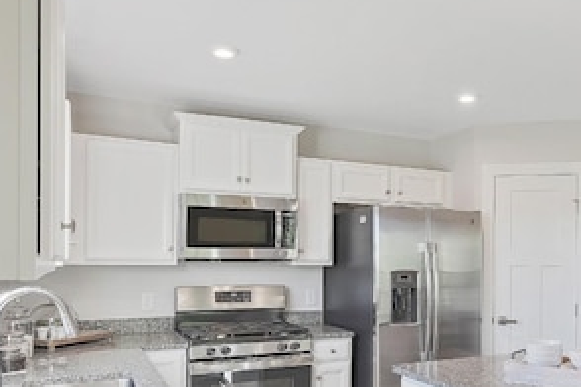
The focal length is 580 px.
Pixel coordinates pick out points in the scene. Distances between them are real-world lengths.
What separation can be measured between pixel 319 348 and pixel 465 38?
6.97 feet

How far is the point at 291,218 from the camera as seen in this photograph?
3993 mm

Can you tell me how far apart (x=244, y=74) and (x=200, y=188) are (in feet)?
2.76

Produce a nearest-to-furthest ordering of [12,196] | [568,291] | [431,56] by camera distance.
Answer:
1. [12,196]
2. [431,56]
3. [568,291]

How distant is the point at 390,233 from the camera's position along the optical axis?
3764mm

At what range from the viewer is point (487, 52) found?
9.45 feet

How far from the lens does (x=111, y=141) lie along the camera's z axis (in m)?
3.80

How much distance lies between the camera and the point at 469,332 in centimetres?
394

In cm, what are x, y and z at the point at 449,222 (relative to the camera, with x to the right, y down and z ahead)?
(113, 20, 397)

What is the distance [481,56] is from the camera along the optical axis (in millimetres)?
2937

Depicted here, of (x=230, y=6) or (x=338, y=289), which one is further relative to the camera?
(x=338, y=289)

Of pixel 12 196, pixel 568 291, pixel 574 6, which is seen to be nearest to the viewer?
pixel 12 196

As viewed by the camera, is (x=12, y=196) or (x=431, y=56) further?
(x=431, y=56)

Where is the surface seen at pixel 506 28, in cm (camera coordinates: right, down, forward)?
(99, -74, 260)

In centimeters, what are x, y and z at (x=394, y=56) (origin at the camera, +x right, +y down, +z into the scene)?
(55, -69, 302)

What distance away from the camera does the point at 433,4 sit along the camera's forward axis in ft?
7.94

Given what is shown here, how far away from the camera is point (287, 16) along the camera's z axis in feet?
8.70

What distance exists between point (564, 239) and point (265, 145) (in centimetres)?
222

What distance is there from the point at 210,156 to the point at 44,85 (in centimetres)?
306

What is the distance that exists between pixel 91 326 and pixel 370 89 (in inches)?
90.9

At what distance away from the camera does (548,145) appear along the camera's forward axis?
4.08 meters

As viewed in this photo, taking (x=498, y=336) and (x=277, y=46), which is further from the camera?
(x=498, y=336)

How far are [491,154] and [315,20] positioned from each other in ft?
7.02
